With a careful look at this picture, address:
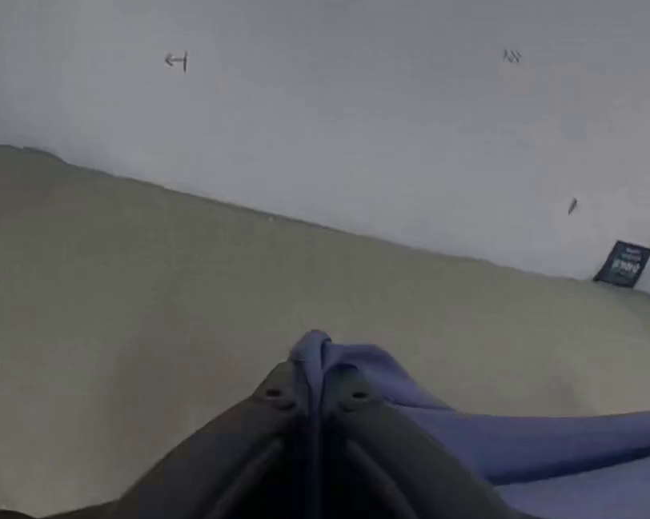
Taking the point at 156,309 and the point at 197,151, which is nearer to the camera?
the point at 156,309

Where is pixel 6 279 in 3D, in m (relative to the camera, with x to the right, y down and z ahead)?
(-0.484, 0.050, 0.587)

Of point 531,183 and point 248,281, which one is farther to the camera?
point 531,183

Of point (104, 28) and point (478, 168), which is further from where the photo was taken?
point (478, 168)

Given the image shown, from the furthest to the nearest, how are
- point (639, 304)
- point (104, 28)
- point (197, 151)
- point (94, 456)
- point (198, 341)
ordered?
point (639, 304) → point (197, 151) → point (104, 28) → point (198, 341) → point (94, 456)

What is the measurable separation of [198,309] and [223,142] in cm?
38.1

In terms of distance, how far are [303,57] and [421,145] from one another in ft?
1.011

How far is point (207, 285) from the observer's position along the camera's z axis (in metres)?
0.743

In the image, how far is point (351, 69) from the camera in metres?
0.815

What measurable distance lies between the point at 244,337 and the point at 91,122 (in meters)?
0.582

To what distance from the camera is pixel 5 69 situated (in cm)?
77.2

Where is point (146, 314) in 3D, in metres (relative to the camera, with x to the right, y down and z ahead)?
(-0.266, 0.089, 0.650)

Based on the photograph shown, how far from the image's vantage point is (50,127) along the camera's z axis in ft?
2.831

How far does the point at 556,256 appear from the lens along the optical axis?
113.0 centimetres

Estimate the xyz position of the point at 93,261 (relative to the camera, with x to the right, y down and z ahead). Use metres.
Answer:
(-0.382, 0.014, 0.691)

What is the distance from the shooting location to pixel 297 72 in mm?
816

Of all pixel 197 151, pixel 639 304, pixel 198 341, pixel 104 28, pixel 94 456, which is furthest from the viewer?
pixel 639 304

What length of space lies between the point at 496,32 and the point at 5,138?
1.122m

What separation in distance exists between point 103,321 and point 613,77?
1104 mm

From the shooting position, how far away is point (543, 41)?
0.781m

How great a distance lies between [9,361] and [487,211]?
0.987 metres

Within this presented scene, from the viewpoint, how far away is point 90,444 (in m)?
0.467

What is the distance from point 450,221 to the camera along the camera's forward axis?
3.413ft
